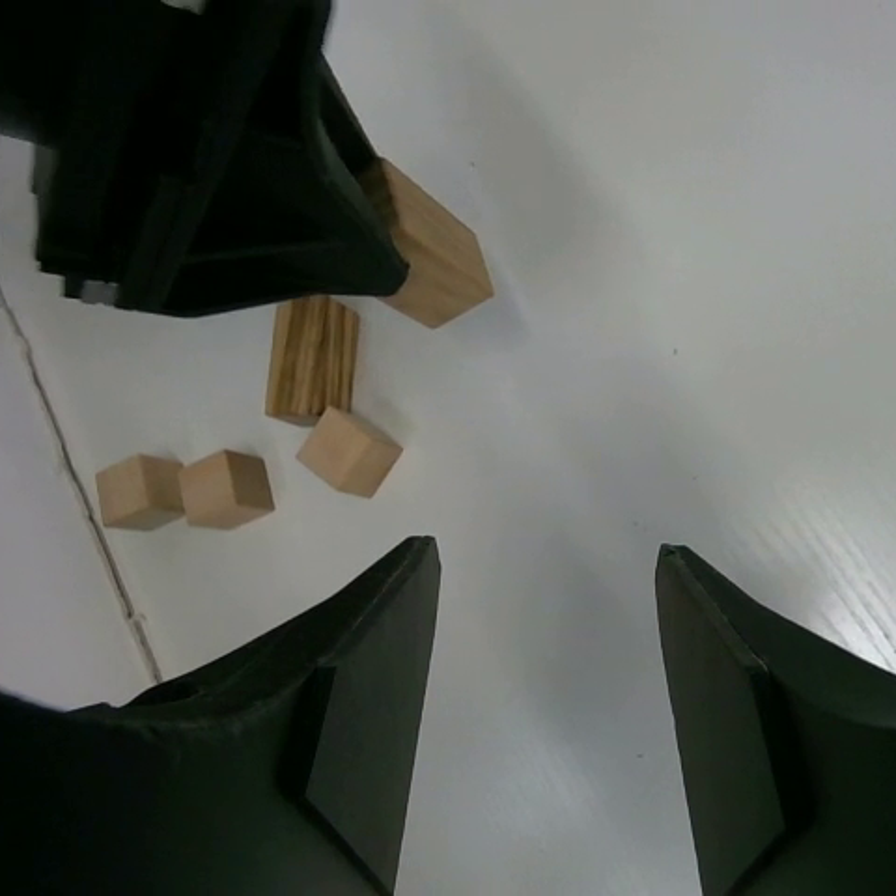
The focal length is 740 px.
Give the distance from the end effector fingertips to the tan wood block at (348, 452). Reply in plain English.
20.6 cm.
